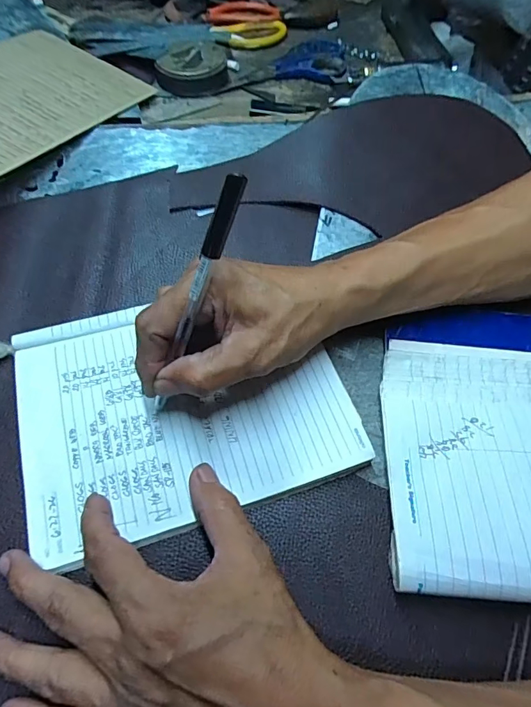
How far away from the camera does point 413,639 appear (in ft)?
0.750

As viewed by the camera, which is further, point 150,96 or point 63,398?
point 150,96

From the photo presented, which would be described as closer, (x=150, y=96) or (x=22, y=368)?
(x=22, y=368)

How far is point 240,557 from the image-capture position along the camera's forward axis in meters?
0.210

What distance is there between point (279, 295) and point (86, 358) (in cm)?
13.9

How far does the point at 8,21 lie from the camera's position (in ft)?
1.554

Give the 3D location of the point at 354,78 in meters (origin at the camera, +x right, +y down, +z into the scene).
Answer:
(0.099, -0.306, 0.488)

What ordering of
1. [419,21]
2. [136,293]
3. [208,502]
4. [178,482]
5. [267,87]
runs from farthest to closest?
[419,21] → [267,87] → [136,293] → [178,482] → [208,502]

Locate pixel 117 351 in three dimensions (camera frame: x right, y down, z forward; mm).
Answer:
(-99, -1, 293)

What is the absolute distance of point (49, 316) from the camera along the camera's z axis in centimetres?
31.0

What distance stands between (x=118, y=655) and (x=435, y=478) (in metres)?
0.183

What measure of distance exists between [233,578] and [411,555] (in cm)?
9.5

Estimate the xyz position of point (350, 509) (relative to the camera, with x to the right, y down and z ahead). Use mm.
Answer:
(50, 93, 261)

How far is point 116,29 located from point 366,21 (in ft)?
1.042

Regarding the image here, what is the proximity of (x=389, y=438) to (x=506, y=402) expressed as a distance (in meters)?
0.085

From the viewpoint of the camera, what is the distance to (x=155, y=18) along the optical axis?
54.4 centimetres

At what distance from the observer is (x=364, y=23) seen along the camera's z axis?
57.1 cm

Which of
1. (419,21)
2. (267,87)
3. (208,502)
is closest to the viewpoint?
(208,502)

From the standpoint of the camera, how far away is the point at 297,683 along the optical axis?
6.98 inches

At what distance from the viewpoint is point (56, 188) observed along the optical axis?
0.374m

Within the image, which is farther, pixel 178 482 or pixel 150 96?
pixel 150 96

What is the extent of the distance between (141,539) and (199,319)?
0.124m

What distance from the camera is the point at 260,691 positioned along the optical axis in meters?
0.175
